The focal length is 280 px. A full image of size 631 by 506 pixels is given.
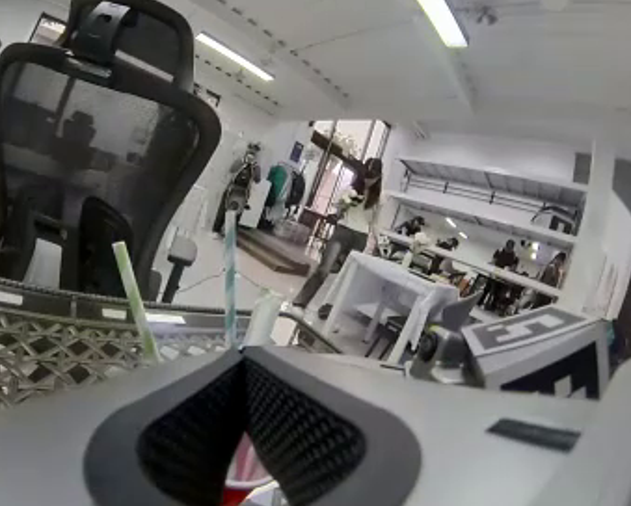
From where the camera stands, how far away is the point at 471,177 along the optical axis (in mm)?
2699

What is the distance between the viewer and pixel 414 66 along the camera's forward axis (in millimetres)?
2708

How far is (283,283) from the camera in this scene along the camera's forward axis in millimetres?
3300

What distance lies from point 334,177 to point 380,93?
1.664 m

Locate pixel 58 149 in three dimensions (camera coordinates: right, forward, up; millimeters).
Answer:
(-475, 354, 190)

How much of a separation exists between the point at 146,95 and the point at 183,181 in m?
0.168

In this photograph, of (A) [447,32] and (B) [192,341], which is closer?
(B) [192,341]

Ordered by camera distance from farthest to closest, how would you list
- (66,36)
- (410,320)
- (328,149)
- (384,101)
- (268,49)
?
1. (328,149)
2. (384,101)
3. (268,49)
4. (410,320)
5. (66,36)

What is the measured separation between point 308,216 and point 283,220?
430 mm

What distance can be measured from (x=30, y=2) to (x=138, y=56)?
469.9 centimetres

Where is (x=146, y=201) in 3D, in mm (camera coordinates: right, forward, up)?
(-320, 459, 95)

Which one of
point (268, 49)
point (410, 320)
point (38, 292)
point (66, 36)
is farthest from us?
point (268, 49)

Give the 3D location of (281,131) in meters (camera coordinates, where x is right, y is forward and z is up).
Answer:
(-0.527, 4.714, 2.186)

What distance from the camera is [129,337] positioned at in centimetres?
28.9

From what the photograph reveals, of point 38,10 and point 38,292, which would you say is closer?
point 38,292

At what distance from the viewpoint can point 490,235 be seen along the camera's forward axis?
8.877ft

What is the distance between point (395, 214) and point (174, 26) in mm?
3212

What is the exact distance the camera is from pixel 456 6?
1.589m

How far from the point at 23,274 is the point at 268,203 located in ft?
14.537

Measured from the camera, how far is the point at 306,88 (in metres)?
3.677

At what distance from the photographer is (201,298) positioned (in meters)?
1.877

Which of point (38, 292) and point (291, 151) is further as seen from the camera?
point (291, 151)

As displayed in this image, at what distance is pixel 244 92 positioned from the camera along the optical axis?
4.059 m
